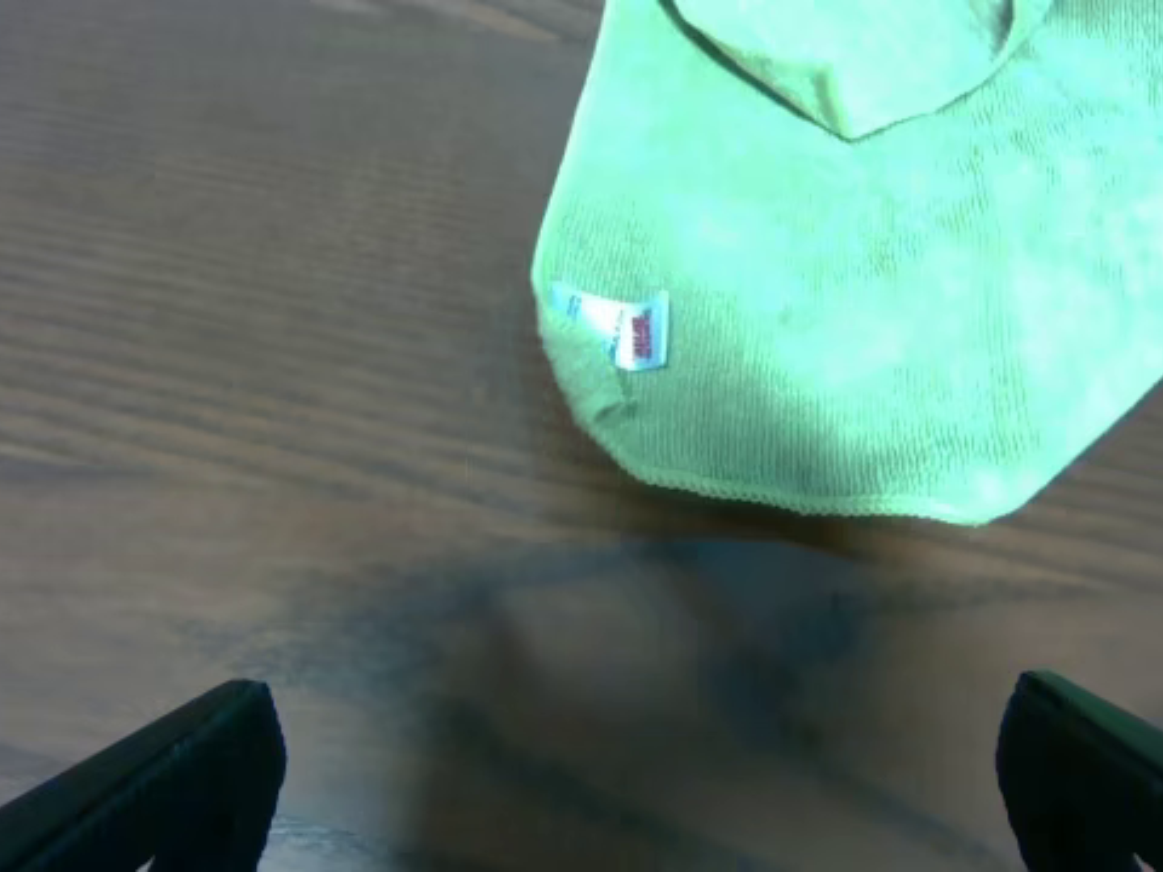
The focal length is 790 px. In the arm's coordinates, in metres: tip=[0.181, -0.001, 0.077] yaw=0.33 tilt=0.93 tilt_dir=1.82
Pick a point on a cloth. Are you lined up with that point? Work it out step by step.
Cloth: pixel (950, 202)
Where the gripper would land if lowered straight down: (573, 770)
Gap right in the picture ~ 0.113 m
Gap up in the picture ~ 0.170 m
Picture right, in the arm's axes = (cos(yaw), sin(yaw)) = (cos(0.33), sin(0.33)) = (0.946, 0.324)
Picture up, in the arm's axes = (-sin(yaw), cos(yaw)) = (-0.324, 0.946)
Move = gap right * picture right + gap up * picture up = 0.113 * (0.946, 0.324) + 0.170 * (-0.324, 0.946) = (0.052, 0.197) m
New position = tip + move = (0.181, -0.001) + (0.052, 0.197) = (0.233, 0.196) m
Length of the move = sqrt(0.052**2 + 0.197**2) = 0.204 m
Lined up (within 0.02 m)? 0.204 >= 0.02, so no
